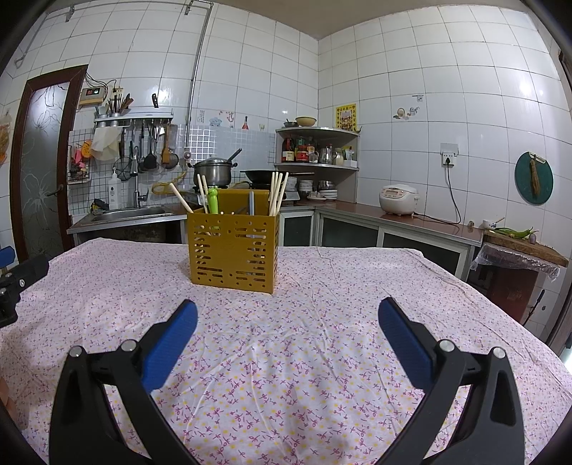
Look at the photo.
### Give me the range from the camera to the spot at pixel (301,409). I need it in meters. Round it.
0.15 m

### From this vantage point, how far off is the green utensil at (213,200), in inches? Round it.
15 in

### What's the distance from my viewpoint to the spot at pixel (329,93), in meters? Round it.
1.93 m

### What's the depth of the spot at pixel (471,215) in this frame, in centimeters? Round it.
112 cm

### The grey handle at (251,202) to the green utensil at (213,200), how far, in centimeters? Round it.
7 cm

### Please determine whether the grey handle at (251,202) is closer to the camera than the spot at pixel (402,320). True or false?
false

